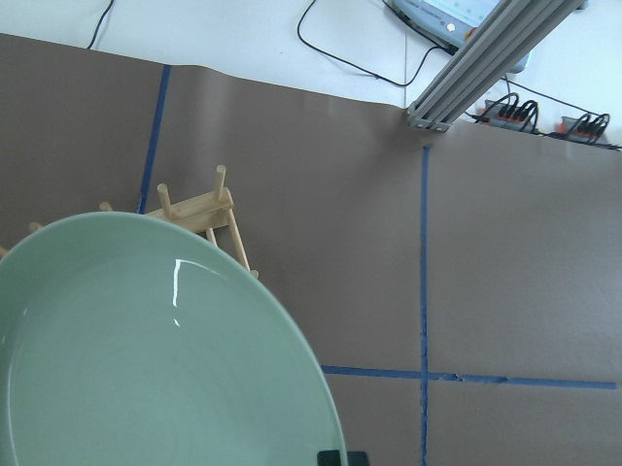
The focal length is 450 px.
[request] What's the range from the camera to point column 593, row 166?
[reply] 30.6 inches
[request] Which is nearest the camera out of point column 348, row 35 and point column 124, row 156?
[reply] point column 124, row 156
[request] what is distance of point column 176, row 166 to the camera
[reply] 24.0 inches
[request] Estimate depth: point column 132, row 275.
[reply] 7.6 inches
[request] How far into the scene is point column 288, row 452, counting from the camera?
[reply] 7.6 inches
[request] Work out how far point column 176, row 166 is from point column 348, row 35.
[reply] 17.9 inches
